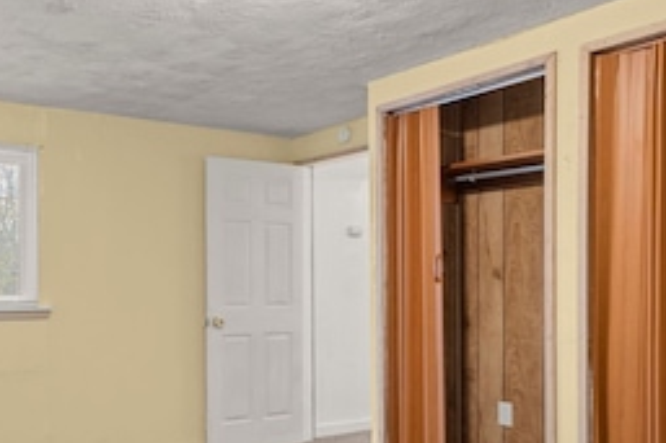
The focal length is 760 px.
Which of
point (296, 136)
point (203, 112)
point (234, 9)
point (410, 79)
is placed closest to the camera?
point (234, 9)

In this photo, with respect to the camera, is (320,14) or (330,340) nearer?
(320,14)

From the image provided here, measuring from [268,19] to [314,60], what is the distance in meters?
0.65

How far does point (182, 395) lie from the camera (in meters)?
5.02

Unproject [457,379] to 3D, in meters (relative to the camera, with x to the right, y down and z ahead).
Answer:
(0.68, 0.93, 4.50)

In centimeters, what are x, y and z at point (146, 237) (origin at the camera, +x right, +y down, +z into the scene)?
(-126, 11, 494)

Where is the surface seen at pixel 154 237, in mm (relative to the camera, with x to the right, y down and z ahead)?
(-1221, 108, 4980)

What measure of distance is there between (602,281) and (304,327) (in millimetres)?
2745

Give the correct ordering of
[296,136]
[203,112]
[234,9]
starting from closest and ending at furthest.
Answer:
[234,9] → [203,112] → [296,136]

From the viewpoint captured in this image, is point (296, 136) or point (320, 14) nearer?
point (320, 14)

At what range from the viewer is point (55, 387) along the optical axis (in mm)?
4383

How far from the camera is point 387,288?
4.25 meters

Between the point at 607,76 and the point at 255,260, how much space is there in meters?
2.74

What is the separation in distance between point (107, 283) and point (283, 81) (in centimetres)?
170

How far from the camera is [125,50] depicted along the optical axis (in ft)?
11.7

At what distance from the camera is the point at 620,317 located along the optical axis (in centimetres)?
328

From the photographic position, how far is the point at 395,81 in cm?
421

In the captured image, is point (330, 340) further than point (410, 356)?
Yes

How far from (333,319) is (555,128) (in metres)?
3.16

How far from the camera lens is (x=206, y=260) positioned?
16.9ft

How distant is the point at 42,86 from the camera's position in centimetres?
407

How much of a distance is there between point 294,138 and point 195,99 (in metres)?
1.45

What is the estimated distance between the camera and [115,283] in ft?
15.6
